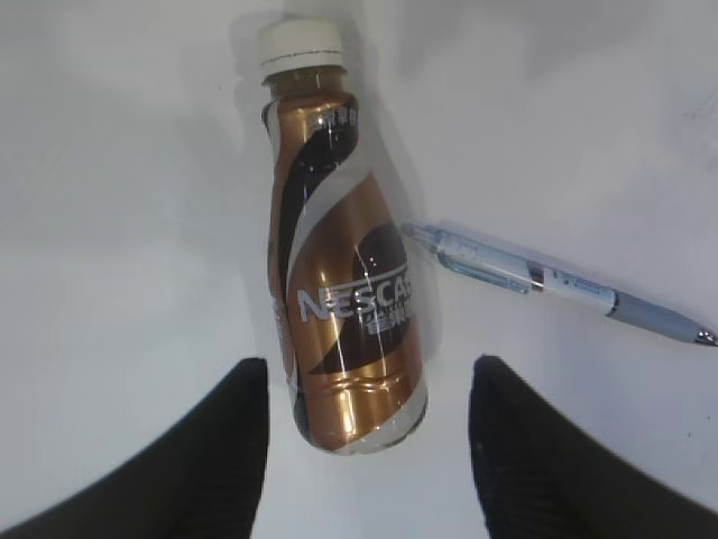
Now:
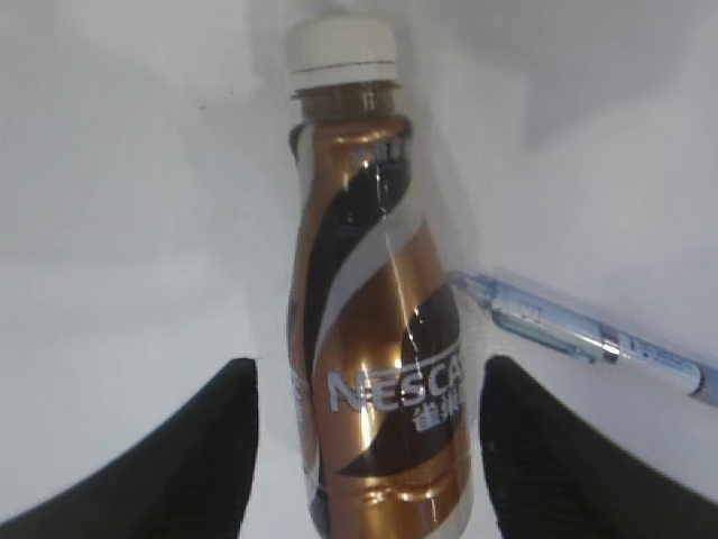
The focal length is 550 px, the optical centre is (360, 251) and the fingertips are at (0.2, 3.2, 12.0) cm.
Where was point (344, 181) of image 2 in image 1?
[304, 141]
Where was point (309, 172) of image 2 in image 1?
[277, 138]
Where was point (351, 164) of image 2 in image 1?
[308, 128]
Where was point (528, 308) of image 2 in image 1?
[467, 248]
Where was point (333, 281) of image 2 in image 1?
[298, 218]
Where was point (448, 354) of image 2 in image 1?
[393, 274]
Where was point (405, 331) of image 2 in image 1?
[355, 253]
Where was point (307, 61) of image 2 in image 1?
[272, 53]
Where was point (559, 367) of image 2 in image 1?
[497, 300]
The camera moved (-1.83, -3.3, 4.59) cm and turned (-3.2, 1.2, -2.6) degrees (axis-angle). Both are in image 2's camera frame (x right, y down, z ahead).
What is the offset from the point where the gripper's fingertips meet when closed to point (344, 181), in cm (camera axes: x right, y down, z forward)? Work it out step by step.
Same point in image 1: (304, 141)
Lens distortion: small
Without the rotation = (304, 141) rotated by (3.2, -1.2, 2.6) degrees = (297, 106)
Disparity in y = 106 - 181 = -75 px
Pixels from centre = 106 - 251 = -145 px
Depth = (focal length * move down - pixels from centre * move ahead) / disparity = (550 * (-3.3) - (-145) * 4.59) / (-75) = (-1815 - (-665.55)) / (-75) = -1149.45 / (-75) = 15.3 cm
Right of the camera = (x - centre x) * depth / focal length = (344 - 360) * 15.3 / 550 = -0.4 cm
Down from the camera = (y - centre y) * depth / focal length = (181 - 251) * 15.3 / 550 = -1.9 cm
From the fingertips = (right, down, depth) - fingertips = (-0.4, -1.9, 15.3) - (0.2, 3.2, 12.0) = (-0.6, -5.1, 3.3) cm
Between the fingers? no
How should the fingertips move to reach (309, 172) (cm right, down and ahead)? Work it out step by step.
Same point in image 1: (277, 138)
Lens distortion: small
Without the rotation = (277, 138) rotated by (3.2, -1.2, 2.6) degrees = (270, 101)
Disparity in y = 101 - 172 = -71 px
Pixels from centre = 101 - 251 = -150 px
Depth = (focal length * move down - pixels from centre * move ahead) / disparity = (550 * (-3.3) - (-150) * 4.59) / (-71) = (-1815 - (-688.5)) / (-71) = -1126.5 / (-71) = 15.9 cm
Right of the camera = (x - centre x) * depth / focal length = (309 - 360) * 15.9 / 550 = -1.5 cm
Down from the camera = (y - centre y) * depth / focal length = (172 - 251) * 15.9 / 550 = -2.3 cm
From the fingertips = (right, down, depth) - fingertips = (-1.5, -2.3, 15.9) - (0.2, 3.2, 12.0) = (-1.7, -5.5, 3.9) cm
Between the fingers? no
